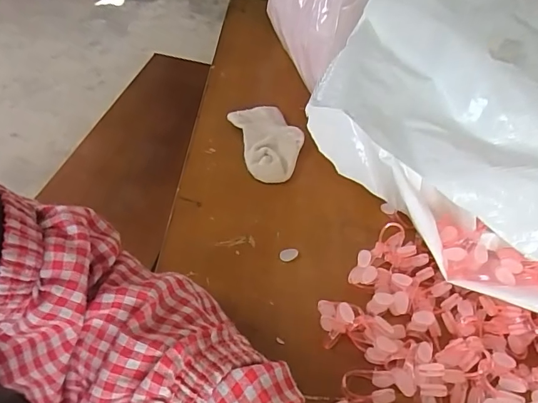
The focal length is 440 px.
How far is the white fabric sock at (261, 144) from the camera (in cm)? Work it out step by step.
Edge pixels: (228, 113), (288, 179)
Physical size ~ 9.9 cm
Size in pixels = sqrt((288 - 228)**2 + (179 - 113)**2) = 89 px
Distance from the camera = focal length * physical size / size in pixels = 440 * 9.9 / 89 = 48.9 cm
